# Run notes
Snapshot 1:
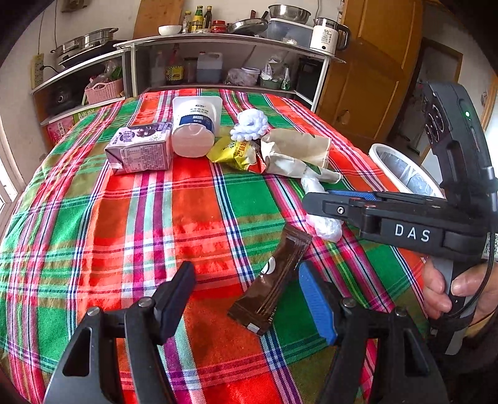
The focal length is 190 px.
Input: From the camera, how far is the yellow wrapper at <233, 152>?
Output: 0.183 m.
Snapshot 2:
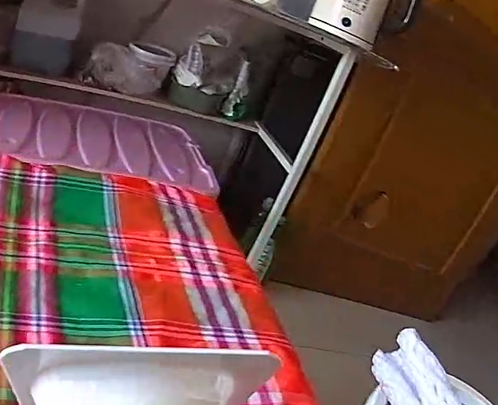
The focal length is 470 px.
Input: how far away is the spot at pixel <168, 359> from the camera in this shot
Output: 0.096 m.
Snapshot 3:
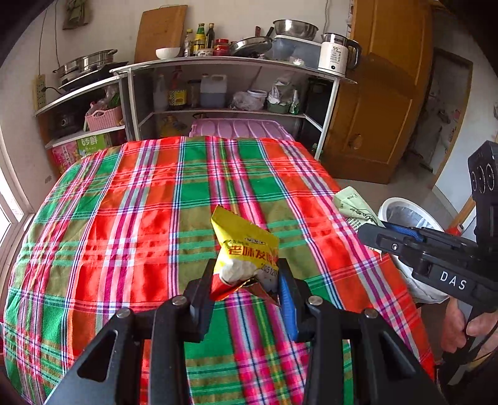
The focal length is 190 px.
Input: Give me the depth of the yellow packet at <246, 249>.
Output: 0.105 m.
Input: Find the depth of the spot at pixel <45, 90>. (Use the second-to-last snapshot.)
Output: 1.155 m.
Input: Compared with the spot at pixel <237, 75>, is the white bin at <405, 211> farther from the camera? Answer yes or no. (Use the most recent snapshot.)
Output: No.
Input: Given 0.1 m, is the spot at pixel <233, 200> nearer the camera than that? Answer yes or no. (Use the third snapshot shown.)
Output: No.
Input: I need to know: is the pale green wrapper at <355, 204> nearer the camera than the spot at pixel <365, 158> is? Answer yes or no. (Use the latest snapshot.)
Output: Yes.
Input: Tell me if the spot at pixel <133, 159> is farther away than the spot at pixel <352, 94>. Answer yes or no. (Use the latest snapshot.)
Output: No.
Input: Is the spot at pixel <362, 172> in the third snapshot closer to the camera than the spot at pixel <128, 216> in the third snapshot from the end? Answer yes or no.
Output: No.
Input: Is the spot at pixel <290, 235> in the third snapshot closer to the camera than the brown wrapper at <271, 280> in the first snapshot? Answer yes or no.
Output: No.
